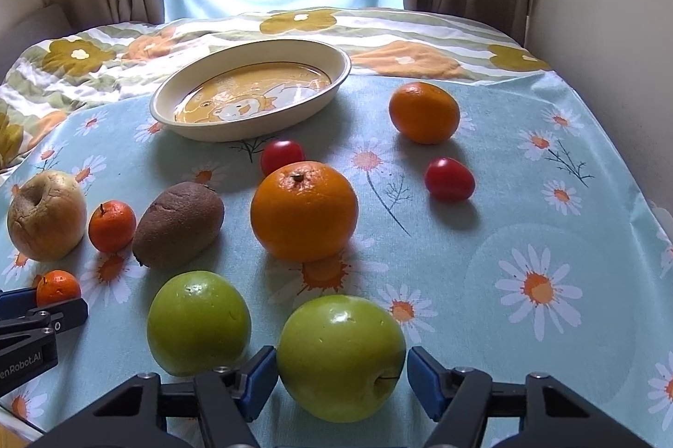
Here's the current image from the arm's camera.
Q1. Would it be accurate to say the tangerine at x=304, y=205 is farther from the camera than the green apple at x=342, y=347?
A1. Yes.

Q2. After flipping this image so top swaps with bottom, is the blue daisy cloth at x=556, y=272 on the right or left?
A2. Right.

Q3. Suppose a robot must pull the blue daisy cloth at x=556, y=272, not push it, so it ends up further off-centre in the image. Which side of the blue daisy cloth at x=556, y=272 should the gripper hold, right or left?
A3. Right.

